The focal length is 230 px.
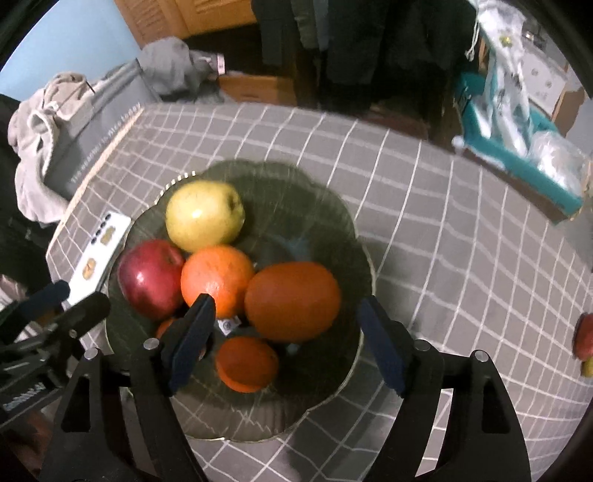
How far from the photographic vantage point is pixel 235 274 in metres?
0.163

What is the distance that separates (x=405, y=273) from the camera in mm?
163

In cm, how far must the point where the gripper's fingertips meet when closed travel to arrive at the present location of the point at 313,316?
1.9

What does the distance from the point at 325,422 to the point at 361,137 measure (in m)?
0.271

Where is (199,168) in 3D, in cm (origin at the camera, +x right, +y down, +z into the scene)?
(-11.7, -9.7, 28.1)

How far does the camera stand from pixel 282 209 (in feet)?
0.695

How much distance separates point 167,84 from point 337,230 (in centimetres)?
70.7

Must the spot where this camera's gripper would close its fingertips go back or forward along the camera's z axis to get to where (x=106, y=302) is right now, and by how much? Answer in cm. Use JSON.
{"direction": "back", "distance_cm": 2.2}

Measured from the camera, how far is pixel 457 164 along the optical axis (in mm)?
186

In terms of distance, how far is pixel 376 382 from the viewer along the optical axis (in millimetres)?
129

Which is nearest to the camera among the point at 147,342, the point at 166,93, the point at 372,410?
the point at 147,342

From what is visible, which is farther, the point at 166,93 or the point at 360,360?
the point at 166,93

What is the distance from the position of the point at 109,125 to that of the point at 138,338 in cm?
44.1

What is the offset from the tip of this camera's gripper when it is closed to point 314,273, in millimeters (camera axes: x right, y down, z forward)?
(17, -16, 15)

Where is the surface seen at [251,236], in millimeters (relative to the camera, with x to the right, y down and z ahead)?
(-35, -4, 224)

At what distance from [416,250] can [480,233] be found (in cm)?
7.8

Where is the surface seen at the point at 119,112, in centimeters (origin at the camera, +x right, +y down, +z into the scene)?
(-36.2, -27.7, 33.7)

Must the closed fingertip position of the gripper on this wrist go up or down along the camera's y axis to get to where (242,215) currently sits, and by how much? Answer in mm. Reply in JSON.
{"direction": "up", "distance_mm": 59}

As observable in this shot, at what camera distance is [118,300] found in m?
0.179

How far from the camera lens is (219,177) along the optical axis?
211 millimetres

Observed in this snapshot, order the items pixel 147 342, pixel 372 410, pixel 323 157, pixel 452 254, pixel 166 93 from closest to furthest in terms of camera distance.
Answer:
1. pixel 147 342
2. pixel 372 410
3. pixel 452 254
4. pixel 323 157
5. pixel 166 93

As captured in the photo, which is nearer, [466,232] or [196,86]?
[466,232]

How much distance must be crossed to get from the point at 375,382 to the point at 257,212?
7.30 inches

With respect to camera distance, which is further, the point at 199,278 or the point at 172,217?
the point at 172,217

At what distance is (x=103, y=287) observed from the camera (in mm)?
229

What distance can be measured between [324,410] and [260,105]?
1.160 feet

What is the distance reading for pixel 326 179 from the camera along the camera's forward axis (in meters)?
0.228
